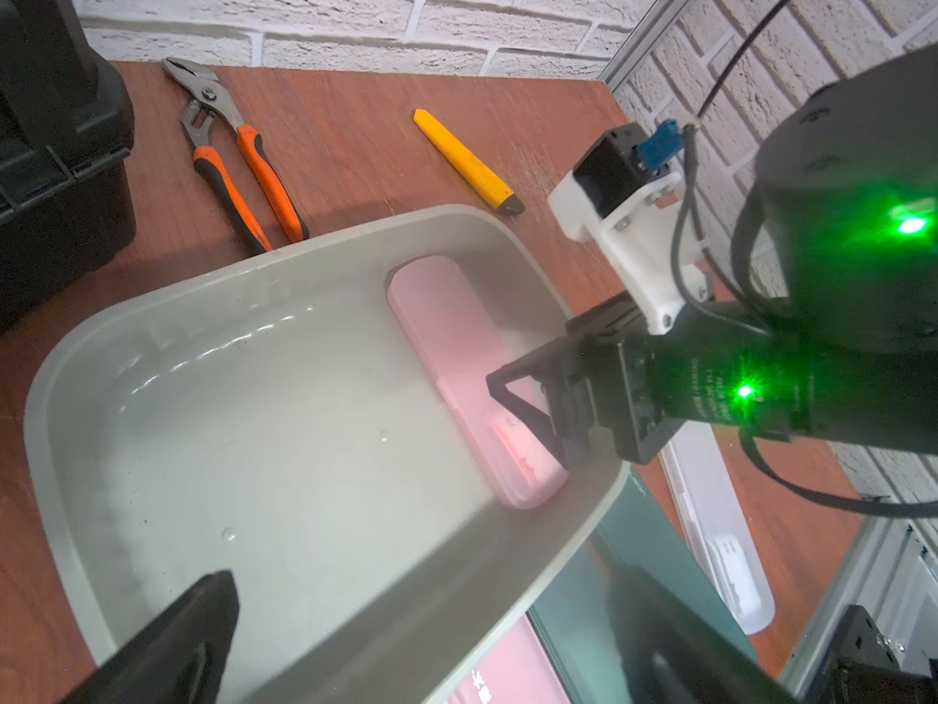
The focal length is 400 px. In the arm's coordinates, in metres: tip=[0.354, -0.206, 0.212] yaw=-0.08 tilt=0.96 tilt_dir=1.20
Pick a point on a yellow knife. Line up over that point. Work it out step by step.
Yellow knife: pixel (466, 163)
Spot straight below the gripper: (315, 565)
Error right in the image ~ 0.122 m
Error up in the image ~ 0.371 m
Image right, in the arm's axes = (cos(yaw), sin(yaw)) = (cos(-0.08), sin(-0.08)) = (0.997, -0.080)
Image up, in the arm's axes = (-sin(yaw), cos(yaw)) = (0.080, 0.997)
Move = error right * image right + error up * image up = 0.122 * (0.997, -0.080) + 0.371 * (0.080, 0.997) = (0.151, 0.360) m
New position = tip + move = (0.354, -0.206) + (0.151, 0.360) = (0.505, 0.154) m
Length of the move = sqrt(0.151**2 + 0.360**2) = 0.390 m
Lined up before moving (within 0.02 m)? 0.390 >= 0.02, so no
